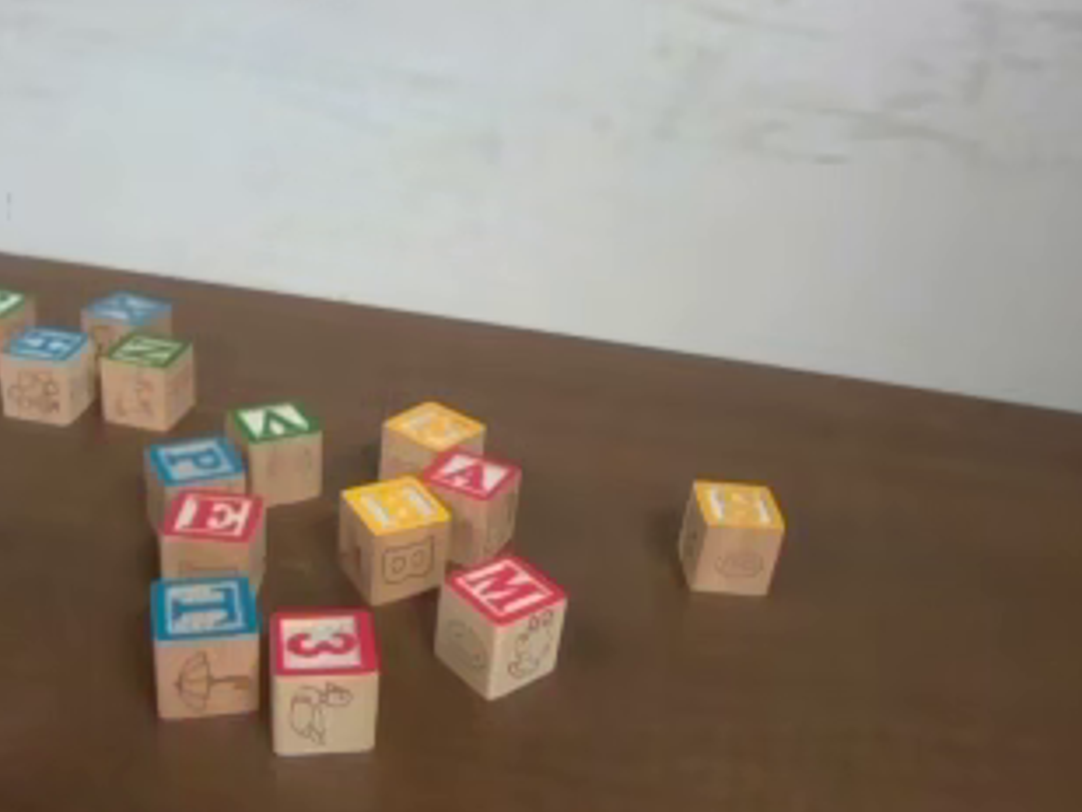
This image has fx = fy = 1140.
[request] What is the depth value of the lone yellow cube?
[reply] About 41.8 cm
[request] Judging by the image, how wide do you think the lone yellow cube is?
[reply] About 3.6 cm
